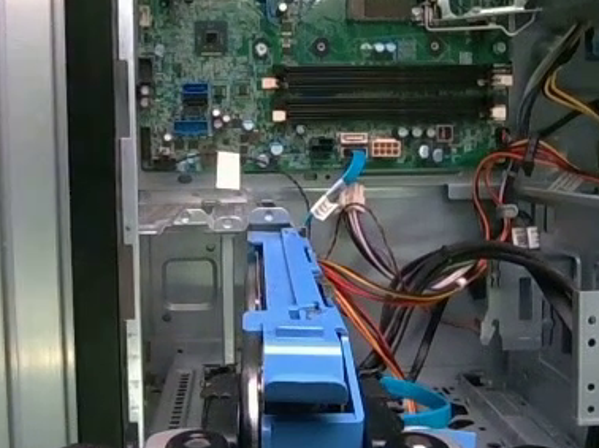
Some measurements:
shallower of the spot at pixel (205, 288) and the spot at pixel (124, 18): The spot at pixel (124, 18)
camera-to-spot at pixel (316, 144) distance: 400 mm
the spot at pixel (34, 361) depth from viewpoint: 427 mm
camera range to the spot at pixel (192, 241): 424 mm
the spot at pixel (152, 336) distance from lens: 428 mm
distance camera to the spot at pixel (27, 282): 420 mm
